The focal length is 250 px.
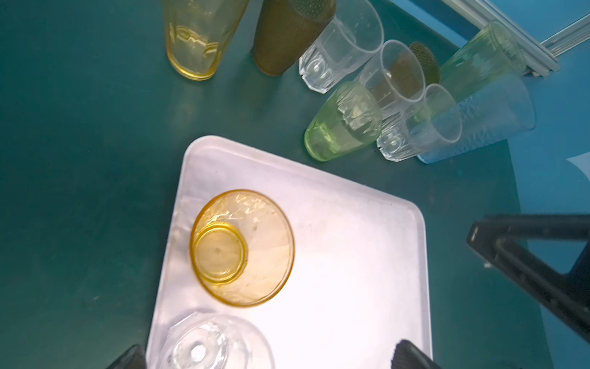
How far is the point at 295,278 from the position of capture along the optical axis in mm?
286

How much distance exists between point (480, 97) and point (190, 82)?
0.405 metres

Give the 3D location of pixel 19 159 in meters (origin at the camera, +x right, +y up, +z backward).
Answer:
(-0.234, 0.021, -0.187)

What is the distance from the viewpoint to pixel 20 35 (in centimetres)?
21.4

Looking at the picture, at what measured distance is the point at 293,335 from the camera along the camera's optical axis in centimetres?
26.5

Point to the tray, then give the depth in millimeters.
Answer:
[360,274], 337 millimeters

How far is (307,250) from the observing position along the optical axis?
30.5cm

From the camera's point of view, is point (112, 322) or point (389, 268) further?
point (389, 268)

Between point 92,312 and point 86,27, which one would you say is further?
point 86,27

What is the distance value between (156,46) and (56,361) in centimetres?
29.9

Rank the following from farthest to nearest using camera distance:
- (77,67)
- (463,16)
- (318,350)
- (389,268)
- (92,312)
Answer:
(463,16) > (389,268) > (318,350) > (77,67) > (92,312)

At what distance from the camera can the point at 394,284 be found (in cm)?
36.4

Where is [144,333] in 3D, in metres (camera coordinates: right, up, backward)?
(-0.137, -0.125, -0.197)

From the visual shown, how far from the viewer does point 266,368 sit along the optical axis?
9.45 inches

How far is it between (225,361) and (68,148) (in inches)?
9.45

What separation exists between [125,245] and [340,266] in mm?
250

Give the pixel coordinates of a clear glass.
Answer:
(212, 358)

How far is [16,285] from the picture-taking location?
0.537 ft

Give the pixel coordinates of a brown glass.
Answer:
(287, 28)

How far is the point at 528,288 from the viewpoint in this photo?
0.452ft

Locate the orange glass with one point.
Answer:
(242, 248)
